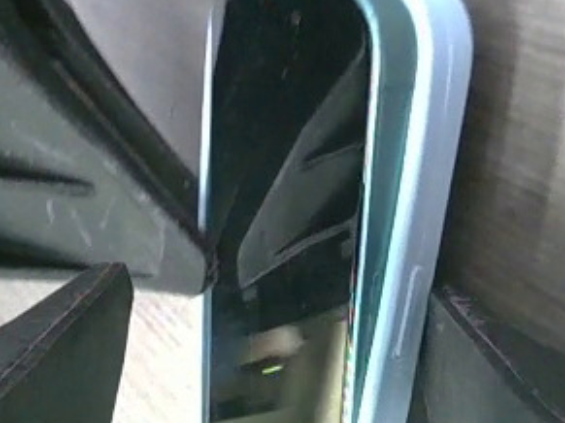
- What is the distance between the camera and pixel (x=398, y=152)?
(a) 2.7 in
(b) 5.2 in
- b
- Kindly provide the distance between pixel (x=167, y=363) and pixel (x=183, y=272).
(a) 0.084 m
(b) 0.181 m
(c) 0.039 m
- a
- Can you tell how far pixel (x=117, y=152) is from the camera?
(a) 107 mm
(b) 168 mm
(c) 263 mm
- b
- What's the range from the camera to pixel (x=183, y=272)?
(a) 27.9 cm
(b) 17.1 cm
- b
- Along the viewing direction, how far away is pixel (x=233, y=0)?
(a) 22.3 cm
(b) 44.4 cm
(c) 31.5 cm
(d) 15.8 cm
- d
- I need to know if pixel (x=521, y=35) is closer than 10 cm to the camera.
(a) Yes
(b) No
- b
